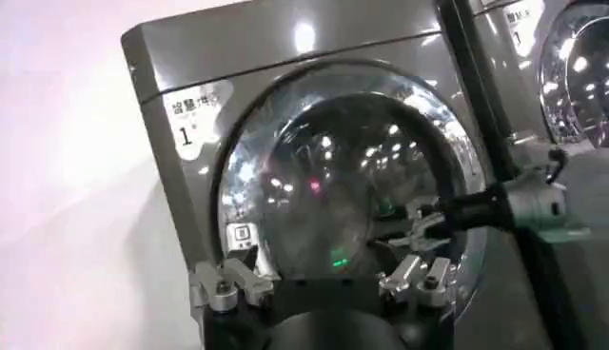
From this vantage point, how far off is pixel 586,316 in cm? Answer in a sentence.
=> The image puts pixel 586,316 at a depth of 66.1 centimeters.
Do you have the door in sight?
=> Yes.
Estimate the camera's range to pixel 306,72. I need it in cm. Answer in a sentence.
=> Looking through the camera, pixel 306,72 is about 55.7 centimeters away.
